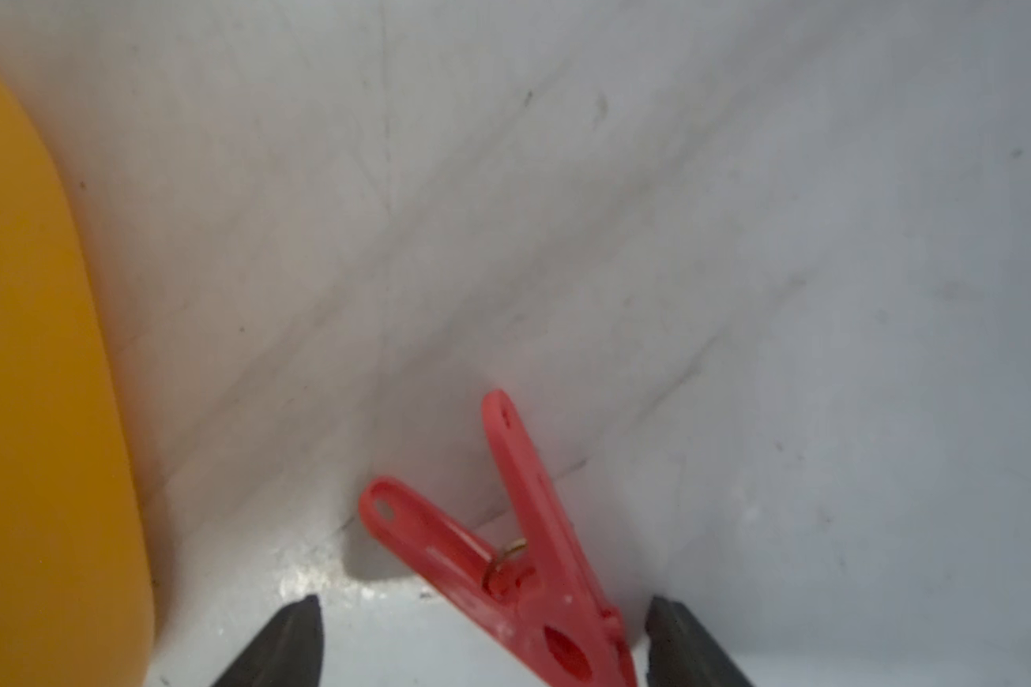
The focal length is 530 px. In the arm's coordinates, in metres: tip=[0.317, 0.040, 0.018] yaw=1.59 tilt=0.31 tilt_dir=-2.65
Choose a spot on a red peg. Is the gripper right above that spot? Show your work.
Red peg: at (532, 586)
Where the gripper would land: (491, 632)
Gap right in the picture ~ 0.007 m
Gap up in the picture ~ 0.010 m
Picture right, in the arm's axes = (cos(yaw), sin(yaw)) = (cos(1.59), sin(1.59)) = (-0.019, 1.000)
Picture up, in the arm's axes = (-sin(yaw), cos(yaw)) = (-1.000, -0.019)
Move = gap right * picture right + gap up * picture up = 0.007 * (-0.019, 1.000) + 0.010 * (-1.000, -0.019) = (-0.010, 0.007) m
Target = tip + move = (0.317, 0.040) + (-0.010, 0.007) = (0.307, 0.047) m
Distance to move = sqrt((-0.010)**2 + 0.007**2) = 0.012 m
Lined up (within 0.02 m)? 0.012 < 0.02, so yes
